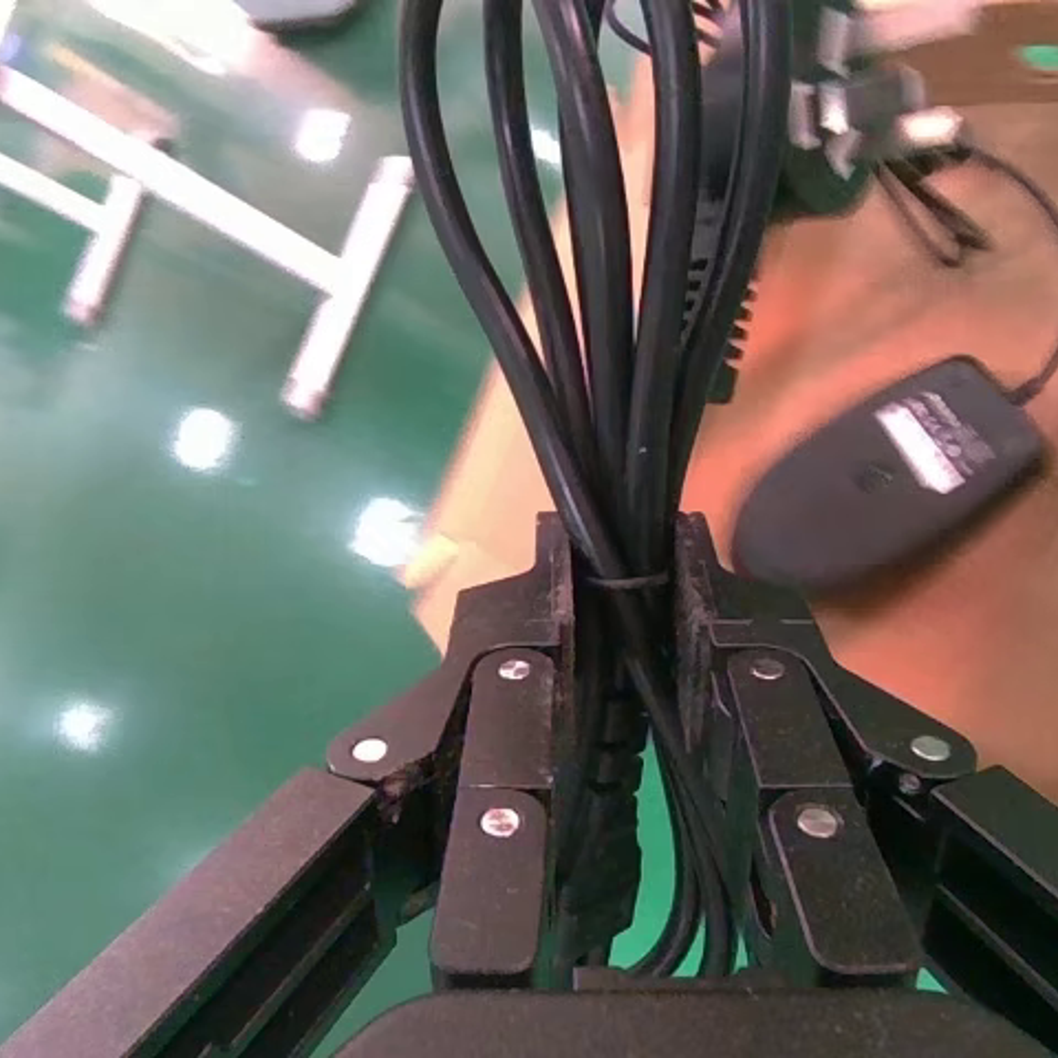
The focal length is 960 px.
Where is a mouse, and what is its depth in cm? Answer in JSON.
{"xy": [884, 486], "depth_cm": 32.2}
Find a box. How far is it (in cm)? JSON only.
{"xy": [1015, 633], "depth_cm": 29.7}
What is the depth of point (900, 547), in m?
0.317
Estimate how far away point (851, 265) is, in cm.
35.5
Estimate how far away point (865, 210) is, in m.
0.356
